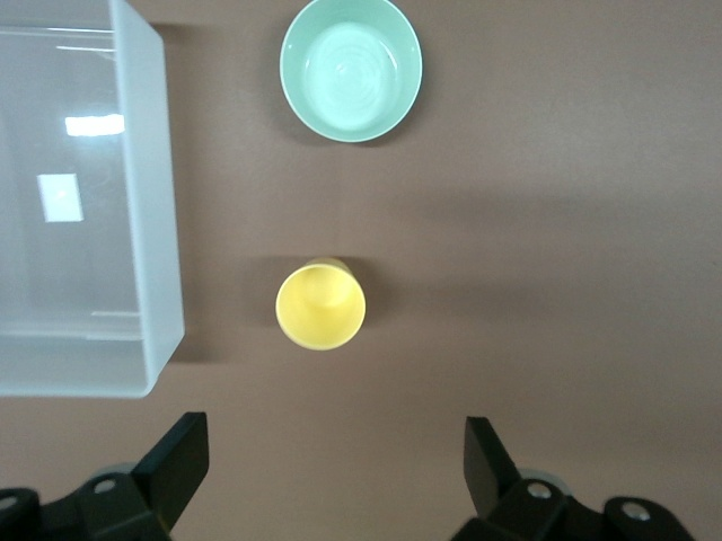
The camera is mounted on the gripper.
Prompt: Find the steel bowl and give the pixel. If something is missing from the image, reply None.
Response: None

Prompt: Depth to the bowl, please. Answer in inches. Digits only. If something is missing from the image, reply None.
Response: 16.0

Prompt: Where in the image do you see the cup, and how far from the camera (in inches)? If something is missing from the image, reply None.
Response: [320, 307], 18.0 in

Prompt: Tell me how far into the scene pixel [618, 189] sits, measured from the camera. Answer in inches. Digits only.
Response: 17.5

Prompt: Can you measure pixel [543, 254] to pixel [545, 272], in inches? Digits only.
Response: 0.8

